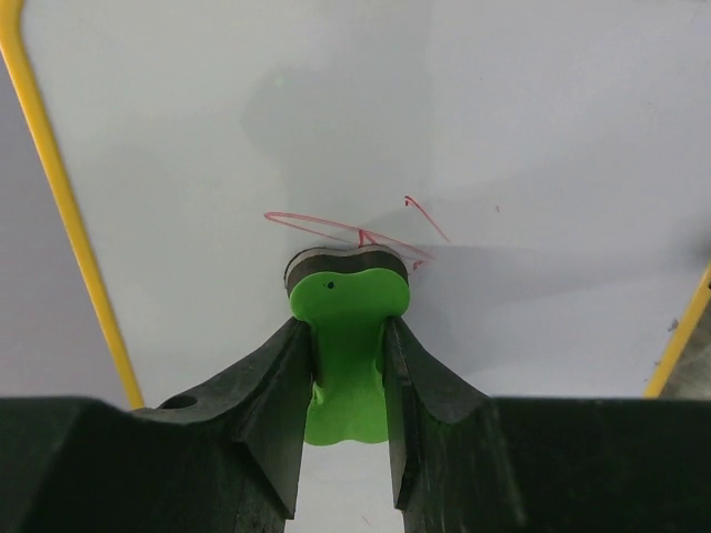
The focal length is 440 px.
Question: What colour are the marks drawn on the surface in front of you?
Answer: Red

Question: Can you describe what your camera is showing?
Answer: A dark two-fingered gripper holds a green-backed eraser against a white board with yellow edging and a few red marker lines.

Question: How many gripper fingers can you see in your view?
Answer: There are two gripper fingers in view.

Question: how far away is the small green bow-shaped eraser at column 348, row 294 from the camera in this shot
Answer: Maybe 12.7 cm.

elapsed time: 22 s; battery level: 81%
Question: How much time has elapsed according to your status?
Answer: The elapsed time is 22 seconds.

